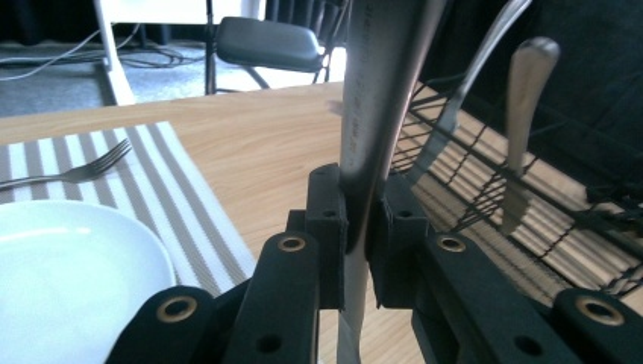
Input: I'd like the distance from the camera to the surface at (458, 182). In inches, please. Answer in JSON.
Output: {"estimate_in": 16.8}
Input: Tell me the distance from the viewpoint to the plate located at (69, 266). In inches, please. Answer in JSON.
Output: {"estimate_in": 9.4}
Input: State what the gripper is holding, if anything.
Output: A shiny silver metal utensil
Input: How far from the plate located at (69, 266) is the fork located at (75, 172)? In inches, please. Answer in JSON.
Output: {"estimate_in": 4.5}
Input: Nearer to camera: the surface at (250, 81), or the fork located at (75, 172)? Answer in JSON.
Output: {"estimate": "fork located at (75, 172)"}
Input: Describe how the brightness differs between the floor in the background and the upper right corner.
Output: The floor in the background is brightly lit, while the upper right corner is very dark.
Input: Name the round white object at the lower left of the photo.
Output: It is a white plate.
